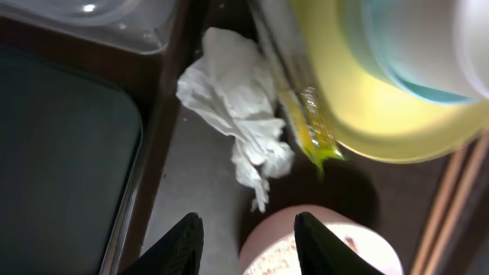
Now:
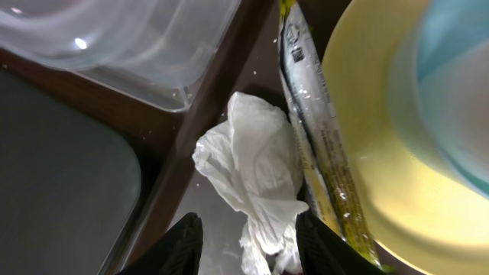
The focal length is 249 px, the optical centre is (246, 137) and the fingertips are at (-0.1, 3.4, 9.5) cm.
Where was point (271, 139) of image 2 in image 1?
[249, 69]
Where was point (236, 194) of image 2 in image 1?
[223, 121]
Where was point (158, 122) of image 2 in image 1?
[136, 66]
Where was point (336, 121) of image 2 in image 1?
[303, 47]
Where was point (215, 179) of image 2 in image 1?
[202, 111]
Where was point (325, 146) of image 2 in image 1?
[296, 70]
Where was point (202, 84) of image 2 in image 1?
[175, 23]
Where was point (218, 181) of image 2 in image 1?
[205, 112]
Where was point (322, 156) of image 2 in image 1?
[295, 79]
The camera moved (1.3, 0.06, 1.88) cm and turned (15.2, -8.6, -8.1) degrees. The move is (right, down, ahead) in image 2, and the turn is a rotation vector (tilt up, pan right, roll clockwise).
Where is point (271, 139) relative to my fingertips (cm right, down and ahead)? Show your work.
Same point in image 1: (249, 69)
Lens distortion: small
With the camera's turn undone = (249, 69) rotated by (-15.2, 8.6, 8.1) degrees = (291, 140)
Parallax in x = 291 - 271 = 20 px
Pixels from centre = 291 - 246 = 45 px
Depth = (focal length * move right - pixels from centre * move ahead) / parallax = (249 * 1.3 - 45 * 1.88) / 20 = (323.7 - 84.6) / 20 = 239.1 / 20 = 12.0 cm
Right of the camera = (x - centre x) * depth / focal length = (271 - 246) * 12.0 / 249 = 1.2 cm
Down from the camera = (y - centre y) * depth / focal length = (139 - 137) * 12.0 / 249 = 0.1 cm
Offset = (right, down, depth) - fingertips = (1.2, 0.1, 12.0) - (-0.1, 3.4, 9.5) = (1.3, -3.3, 2.5) cm
Is that point where the fingertips would close? no
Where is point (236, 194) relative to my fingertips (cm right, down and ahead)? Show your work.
Same point in image 1: (223, 121)
Lens distortion: small
With the camera's turn undone = (223, 121) rotated by (-15.2, 8.6, 8.1) degrees = (258, 187)
Parallax in x = 258 - 236 = 22 px
Pixels from centre = 258 - 246 = 12 px
Depth = (focal length * move right - pixels from centre * move ahead) / parallax = (249 * 1.3 - 12 * 1.88) / 22 = (323.7 - 22.56) / 22 = 301.14 / 22 = 13.7 cm
Right of the camera = (x - centre x) * depth / focal length = (236 - 246) * 13.7 / 249 = -0.6 cm
Down from the camera = (y - centre y) * depth / focal length = (194 - 137) * 13.7 / 249 = 3.1 cm
Offset = (right, down, depth) - fingertips = (-0.6, 3.1, 13.7) - (-0.1, 3.4, 9.5) = (-0.5, -0.3, 4.2) cm
Is that point where the fingertips would close? no
